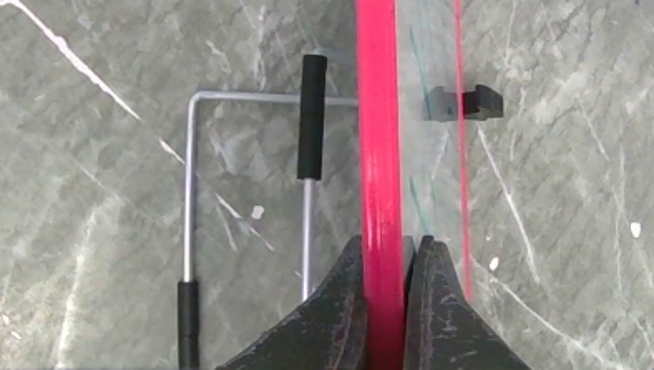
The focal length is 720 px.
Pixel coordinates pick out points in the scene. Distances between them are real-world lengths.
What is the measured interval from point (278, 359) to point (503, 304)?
0.357 metres

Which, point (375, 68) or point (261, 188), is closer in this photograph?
point (375, 68)

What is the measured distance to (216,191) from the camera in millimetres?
385

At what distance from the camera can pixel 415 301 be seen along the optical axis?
105 mm

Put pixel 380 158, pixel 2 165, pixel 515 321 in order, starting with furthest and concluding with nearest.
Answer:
1. pixel 515 321
2. pixel 2 165
3. pixel 380 158

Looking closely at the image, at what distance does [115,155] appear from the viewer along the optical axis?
374 millimetres

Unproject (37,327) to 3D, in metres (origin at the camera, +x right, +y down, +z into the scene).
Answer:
(-0.134, 0.067, 0.361)

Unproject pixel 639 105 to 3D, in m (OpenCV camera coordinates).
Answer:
(0.209, -0.053, 0.454)

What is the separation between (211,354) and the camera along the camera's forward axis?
37.9cm

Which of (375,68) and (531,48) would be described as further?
(531,48)

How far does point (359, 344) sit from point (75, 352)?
305mm

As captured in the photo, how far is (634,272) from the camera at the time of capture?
44.5 centimetres

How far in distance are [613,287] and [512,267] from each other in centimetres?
7.6

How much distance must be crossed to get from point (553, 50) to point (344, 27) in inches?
5.40

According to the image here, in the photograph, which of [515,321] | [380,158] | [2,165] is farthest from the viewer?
[515,321]

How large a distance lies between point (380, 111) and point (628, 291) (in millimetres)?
390

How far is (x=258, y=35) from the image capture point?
39.5 centimetres

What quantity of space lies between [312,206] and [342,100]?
0.061 meters

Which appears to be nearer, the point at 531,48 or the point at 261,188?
the point at 261,188

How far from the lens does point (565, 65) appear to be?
44.1 centimetres

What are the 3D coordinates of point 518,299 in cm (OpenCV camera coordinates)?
(11.6, 6.9, 42.3)

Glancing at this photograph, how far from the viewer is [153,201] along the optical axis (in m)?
0.377

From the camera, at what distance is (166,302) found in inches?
14.80
